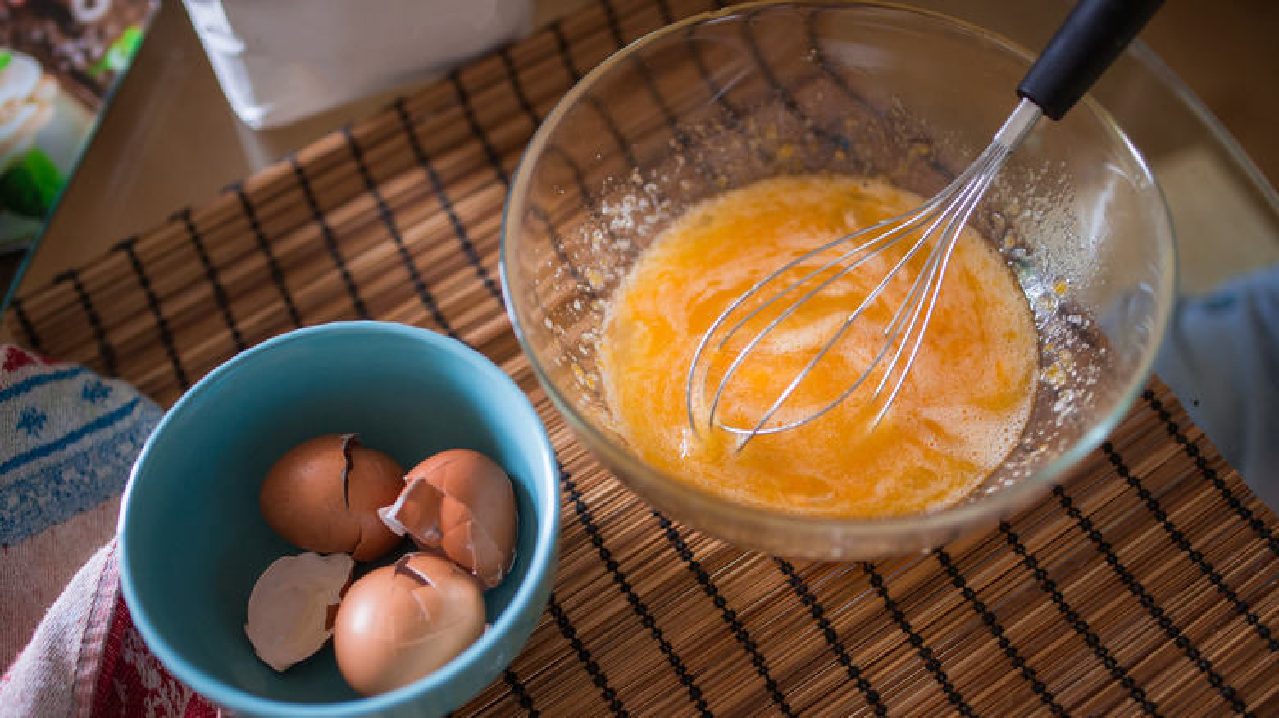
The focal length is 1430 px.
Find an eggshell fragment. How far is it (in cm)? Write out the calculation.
Position in the image: (405, 622)
Opposite edges: (338, 666), (471, 579)
Apparent size = √((471 − 338)² + (666 − 579)²) = 159 px
Actual size ≈ 4.1 cm
Distance = focal length × actual size / apparent size = 1430 × 4.1 / 159 = 36.9 cm
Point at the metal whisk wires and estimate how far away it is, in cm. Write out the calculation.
Position in the image: (850, 258)
Opposite edges: (696, 428), (1040, 113)
Apparent size = √((1040 − 696)² + (428 − 113)²) = 466 px
Actual size ≈ 14.4 cm
Distance = focal length × actual size / apparent size = 1430 × 14.4 / 466 = 44.2 cm
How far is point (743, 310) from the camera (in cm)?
44.9
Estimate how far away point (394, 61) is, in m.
0.50
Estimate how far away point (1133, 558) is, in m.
0.42
